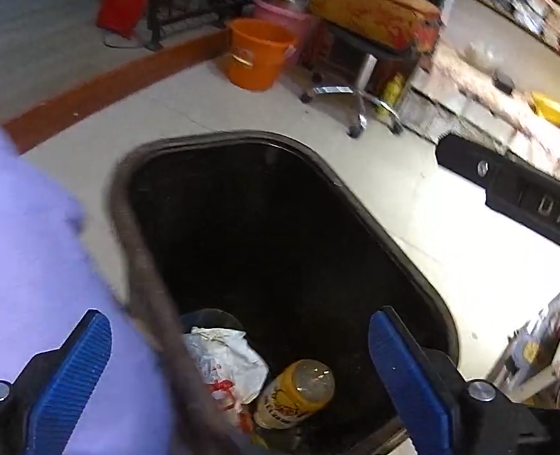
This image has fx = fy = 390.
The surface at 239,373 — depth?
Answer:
39.3cm
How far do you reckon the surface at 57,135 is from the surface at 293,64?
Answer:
133.2cm
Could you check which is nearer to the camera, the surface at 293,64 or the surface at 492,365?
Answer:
The surface at 492,365
